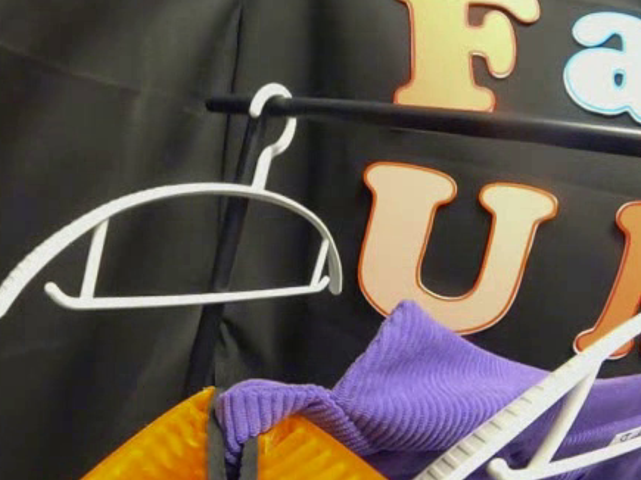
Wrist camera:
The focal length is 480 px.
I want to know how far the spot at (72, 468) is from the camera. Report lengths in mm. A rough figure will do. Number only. 570
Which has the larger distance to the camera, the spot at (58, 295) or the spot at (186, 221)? spot at (186, 221)
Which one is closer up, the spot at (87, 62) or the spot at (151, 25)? spot at (87, 62)
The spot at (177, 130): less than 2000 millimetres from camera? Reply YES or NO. YES.
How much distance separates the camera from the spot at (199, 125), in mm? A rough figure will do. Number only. 768
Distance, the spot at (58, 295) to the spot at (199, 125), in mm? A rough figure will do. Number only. 603
